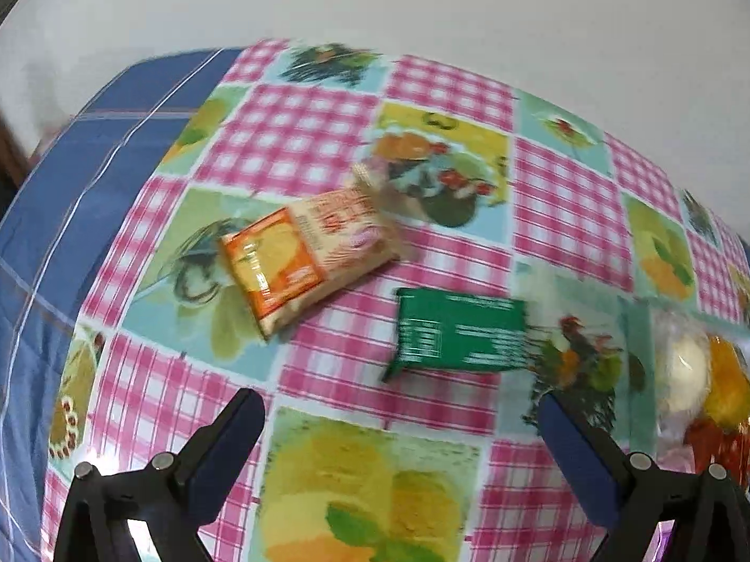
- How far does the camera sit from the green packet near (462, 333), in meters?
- Somewhere near 0.163 meters.
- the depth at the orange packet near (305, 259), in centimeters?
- Approximately 16.2 centimeters.
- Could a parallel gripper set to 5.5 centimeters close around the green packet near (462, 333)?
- Yes
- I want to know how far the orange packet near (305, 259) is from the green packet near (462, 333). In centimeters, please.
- My estimate is 8.8 centimeters.
